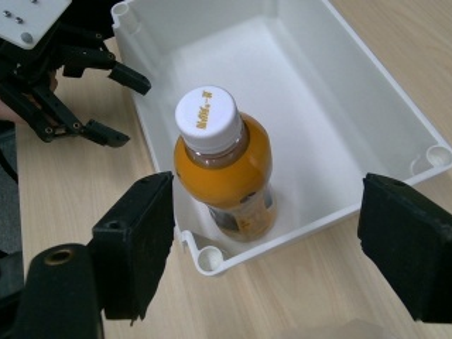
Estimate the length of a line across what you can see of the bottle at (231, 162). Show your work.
Physical span ≈ 5.5 cm
Edges: (176, 167), (272, 160)
Span in the image = √((272 − 176)² + (167 − 160)²) = 96 px
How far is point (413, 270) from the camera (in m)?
0.075
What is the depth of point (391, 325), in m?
0.243
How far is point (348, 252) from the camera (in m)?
0.269
